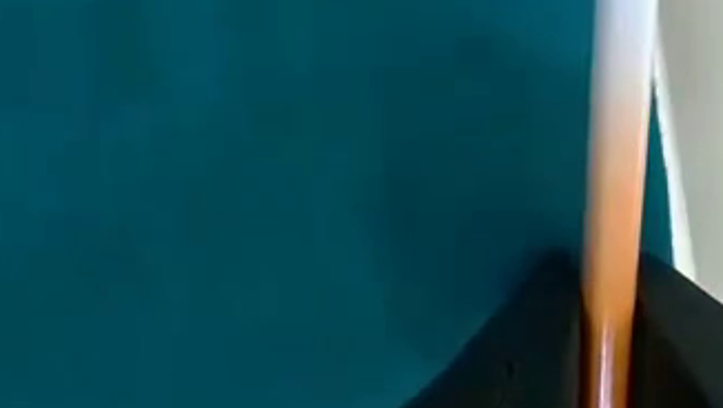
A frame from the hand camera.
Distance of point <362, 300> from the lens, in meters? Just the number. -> 0.105
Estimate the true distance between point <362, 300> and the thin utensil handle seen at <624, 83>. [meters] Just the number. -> 0.050
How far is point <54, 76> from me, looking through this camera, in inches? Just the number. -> 3.4
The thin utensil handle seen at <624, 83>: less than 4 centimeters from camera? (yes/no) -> No
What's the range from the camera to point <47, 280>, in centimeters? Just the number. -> 9.1
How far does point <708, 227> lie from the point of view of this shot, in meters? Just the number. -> 0.130
